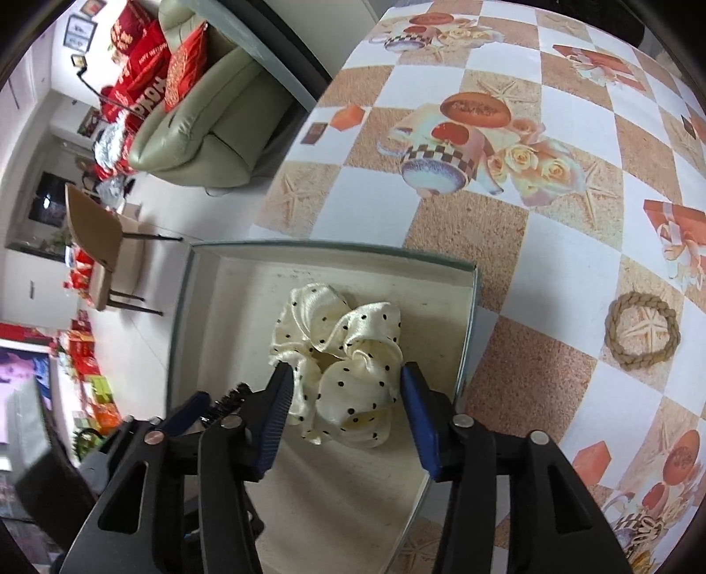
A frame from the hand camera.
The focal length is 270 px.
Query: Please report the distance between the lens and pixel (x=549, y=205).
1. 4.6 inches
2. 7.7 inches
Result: 1
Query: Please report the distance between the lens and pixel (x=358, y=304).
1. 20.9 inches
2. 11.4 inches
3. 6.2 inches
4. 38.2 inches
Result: 3
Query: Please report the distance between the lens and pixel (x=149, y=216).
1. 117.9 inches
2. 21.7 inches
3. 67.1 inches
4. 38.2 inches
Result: 3
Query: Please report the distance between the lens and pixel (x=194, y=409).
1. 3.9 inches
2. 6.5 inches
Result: 2
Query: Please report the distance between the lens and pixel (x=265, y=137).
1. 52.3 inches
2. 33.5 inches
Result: 2
